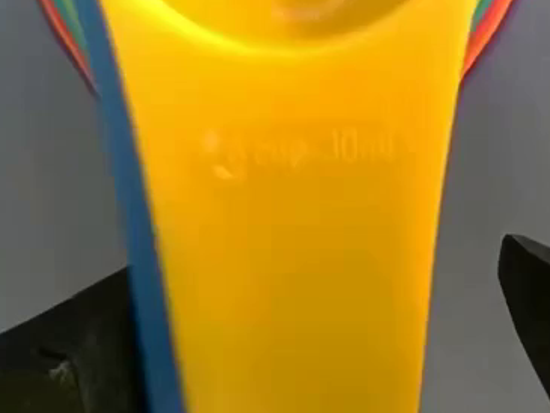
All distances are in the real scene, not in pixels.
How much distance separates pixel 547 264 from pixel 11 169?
0.465ft

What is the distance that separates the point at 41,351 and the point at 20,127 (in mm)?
103

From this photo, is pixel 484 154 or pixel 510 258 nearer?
pixel 510 258

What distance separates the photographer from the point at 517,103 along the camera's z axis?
13.3 centimetres

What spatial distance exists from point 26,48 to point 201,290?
0.110 meters

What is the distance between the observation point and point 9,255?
0.149 m

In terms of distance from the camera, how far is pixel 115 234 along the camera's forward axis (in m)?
0.146

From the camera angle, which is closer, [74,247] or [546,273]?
[546,273]

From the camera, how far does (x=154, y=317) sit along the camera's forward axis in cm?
7.7

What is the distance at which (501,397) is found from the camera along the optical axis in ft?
0.452

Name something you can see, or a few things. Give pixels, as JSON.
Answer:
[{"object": "flat yellow handle", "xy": [288, 243]}]

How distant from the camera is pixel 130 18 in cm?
6.5

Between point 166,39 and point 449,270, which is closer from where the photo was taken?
point 166,39

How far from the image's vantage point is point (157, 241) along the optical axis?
2.89 inches

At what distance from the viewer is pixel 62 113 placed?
14.6cm

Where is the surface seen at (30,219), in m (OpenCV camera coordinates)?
(-0.070, 0.004, 0.148)

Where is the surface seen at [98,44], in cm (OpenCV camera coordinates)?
(-2.4, -2.2, 6.8)
